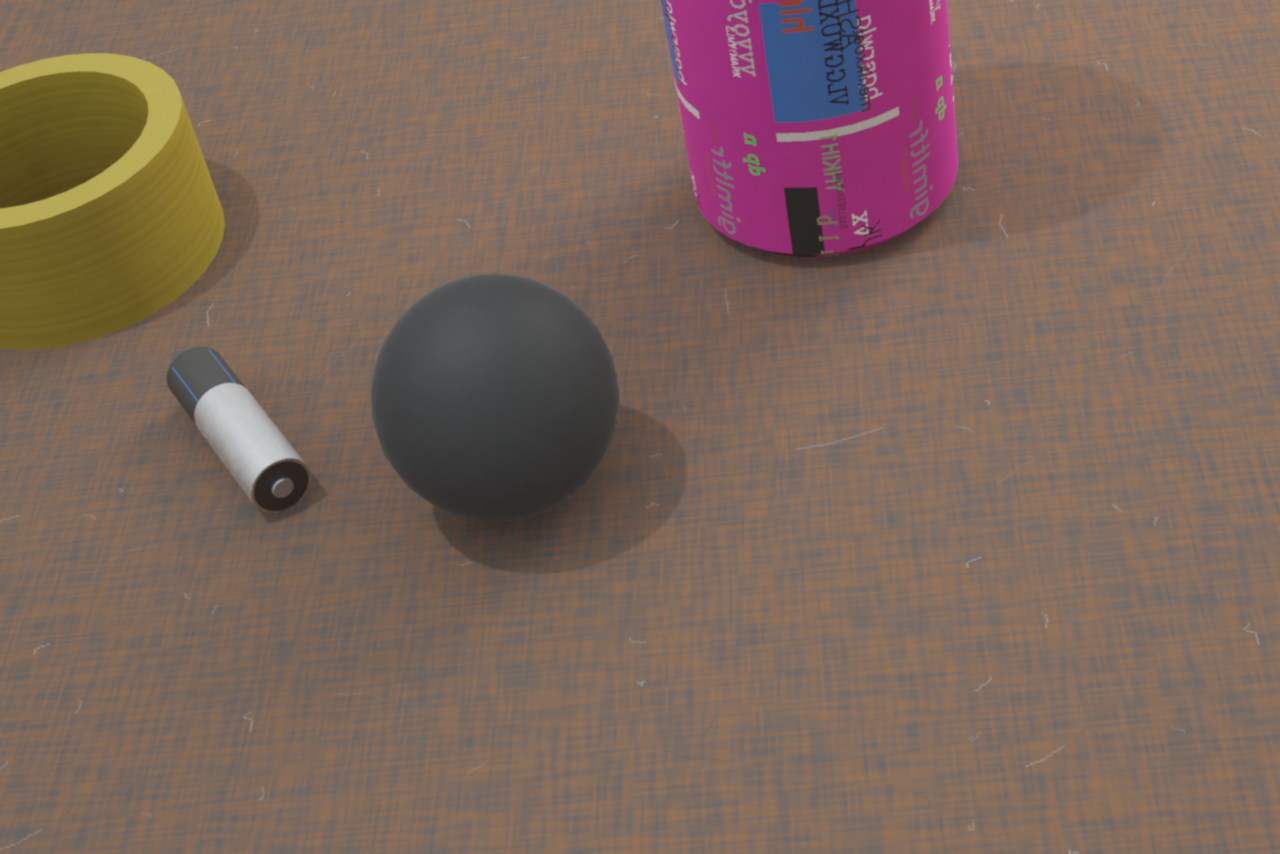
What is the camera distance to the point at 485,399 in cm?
52.6

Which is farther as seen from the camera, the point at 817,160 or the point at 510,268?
the point at 510,268

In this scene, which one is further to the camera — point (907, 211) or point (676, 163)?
point (676, 163)

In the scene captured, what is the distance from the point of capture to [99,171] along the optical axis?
0.723m

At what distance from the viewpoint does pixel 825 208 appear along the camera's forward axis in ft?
2.022

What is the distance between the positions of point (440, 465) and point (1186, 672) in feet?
0.630

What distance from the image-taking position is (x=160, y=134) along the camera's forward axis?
0.657m

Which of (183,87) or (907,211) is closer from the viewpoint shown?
(907,211)

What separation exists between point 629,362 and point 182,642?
15.3 cm

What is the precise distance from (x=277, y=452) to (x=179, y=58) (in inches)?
10.32

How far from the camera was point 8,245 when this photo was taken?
0.636 metres

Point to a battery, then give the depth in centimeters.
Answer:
(238, 430), 59.1 centimeters

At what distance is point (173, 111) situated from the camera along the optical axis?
0.666m

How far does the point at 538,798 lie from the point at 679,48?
22.9 centimetres

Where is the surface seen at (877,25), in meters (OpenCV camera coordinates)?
(0.066, -0.112, 0.580)

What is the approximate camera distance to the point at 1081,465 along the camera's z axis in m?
0.553

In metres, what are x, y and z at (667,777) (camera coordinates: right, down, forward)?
(0.007, 0.084, 0.498)

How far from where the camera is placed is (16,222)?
0.633 meters
